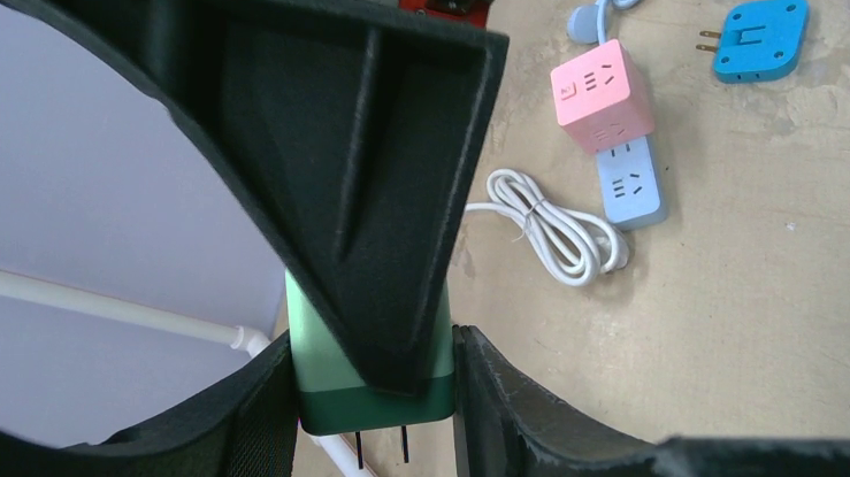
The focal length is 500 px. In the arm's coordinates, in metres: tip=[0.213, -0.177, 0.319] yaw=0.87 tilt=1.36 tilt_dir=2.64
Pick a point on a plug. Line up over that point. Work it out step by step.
Plug: pixel (634, 204)
Going straight down, the gripper lands at: (683, 421)
Gap right in the picture ≈ 0.006 m (as if seen from straight overhead; perspective puts the point's pixel left of the landing spot)
Gap up in the picture ≈ 0.166 m
Picture right, in the arm's axes = (cos(yaw), sin(yaw)) = (cos(0.87), sin(0.87)) = (0.645, 0.764)
Picture up, in the arm's axes = (-sin(yaw), cos(yaw)) = (-0.764, 0.645)
Move = gap right × picture right + gap up × picture up = 0.006 × (0.645, 0.764) + 0.166 × (-0.764, 0.645) = (-0.123, 0.112) m
New position = tip + move = (0.213, -0.177) + (-0.123, 0.112) = (0.090, -0.065) m
Distance to move = √((-0.123)² + 0.112²) = 0.166 m
Lined up before moving (within 0.02 m)? 0.166 ≥ 0.02, so no
